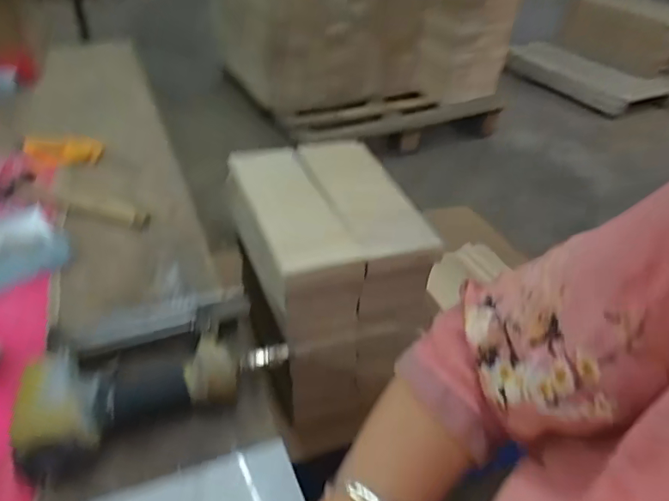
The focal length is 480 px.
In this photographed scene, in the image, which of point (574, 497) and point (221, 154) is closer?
point (574, 497)

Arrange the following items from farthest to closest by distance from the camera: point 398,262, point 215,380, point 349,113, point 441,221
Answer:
1. point 349,113
2. point 441,221
3. point 398,262
4. point 215,380

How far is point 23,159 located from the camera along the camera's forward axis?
0.79 m

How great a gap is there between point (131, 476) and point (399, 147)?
198.9 cm

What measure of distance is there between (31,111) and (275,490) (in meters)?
1.04

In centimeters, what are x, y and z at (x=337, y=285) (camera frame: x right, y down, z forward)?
(0.4, 4.2, 58.2)

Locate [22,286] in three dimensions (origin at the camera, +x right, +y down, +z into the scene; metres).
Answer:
(-0.373, 0.043, 0.548)

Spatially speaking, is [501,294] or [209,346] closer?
[501,294]

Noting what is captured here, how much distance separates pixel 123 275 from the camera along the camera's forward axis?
1.902 feet

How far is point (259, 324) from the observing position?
0.78 metres

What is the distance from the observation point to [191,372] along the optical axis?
1.466 ft

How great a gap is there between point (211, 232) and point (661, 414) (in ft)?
4.00

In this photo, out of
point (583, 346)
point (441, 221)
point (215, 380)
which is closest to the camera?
point (583, 346)

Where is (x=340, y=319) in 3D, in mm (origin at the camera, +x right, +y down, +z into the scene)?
(7, 92, 637)

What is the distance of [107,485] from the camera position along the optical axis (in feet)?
1.33

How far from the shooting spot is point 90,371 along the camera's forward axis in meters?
0.46

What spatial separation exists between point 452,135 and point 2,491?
2.21m

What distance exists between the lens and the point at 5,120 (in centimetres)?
100.8

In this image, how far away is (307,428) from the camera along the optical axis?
2.373 feet

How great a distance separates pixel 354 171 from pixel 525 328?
0.49 m

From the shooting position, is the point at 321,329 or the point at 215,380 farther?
the point at 321,329

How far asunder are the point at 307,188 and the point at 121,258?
0.876 ft

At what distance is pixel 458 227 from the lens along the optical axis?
49.77 inches
